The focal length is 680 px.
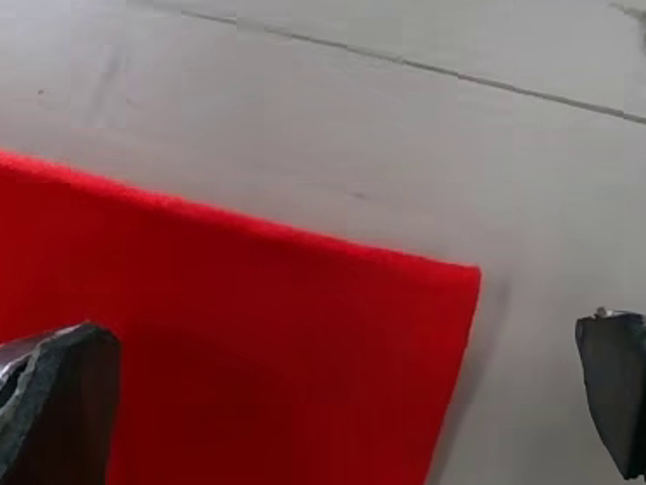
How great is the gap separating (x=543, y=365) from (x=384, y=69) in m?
0.06

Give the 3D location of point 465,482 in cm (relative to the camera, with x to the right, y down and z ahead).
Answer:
(2.2, 3.7, 10.3)

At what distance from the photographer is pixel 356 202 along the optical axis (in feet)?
0.40

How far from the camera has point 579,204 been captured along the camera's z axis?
0.12 m

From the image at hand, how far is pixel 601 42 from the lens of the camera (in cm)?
12.9

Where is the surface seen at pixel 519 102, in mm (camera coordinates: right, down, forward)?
(36, -26, 126)

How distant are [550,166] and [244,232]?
0.182 feet

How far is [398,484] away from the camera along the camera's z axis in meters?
0.10

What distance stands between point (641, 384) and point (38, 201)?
101mm

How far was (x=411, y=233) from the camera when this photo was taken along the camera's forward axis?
11.8 centimetres

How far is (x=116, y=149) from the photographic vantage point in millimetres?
130

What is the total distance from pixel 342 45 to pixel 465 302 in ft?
0.19

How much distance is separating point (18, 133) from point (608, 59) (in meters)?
0.12

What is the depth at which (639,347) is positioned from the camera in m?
0.09

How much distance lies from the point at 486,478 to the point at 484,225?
0.138 feet

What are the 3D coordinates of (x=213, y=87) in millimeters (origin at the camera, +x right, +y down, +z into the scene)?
(-22, -31, 134)

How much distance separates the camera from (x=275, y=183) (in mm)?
123

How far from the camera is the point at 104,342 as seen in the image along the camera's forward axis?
0.290 ft

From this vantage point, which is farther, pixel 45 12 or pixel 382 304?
pixel 45 12
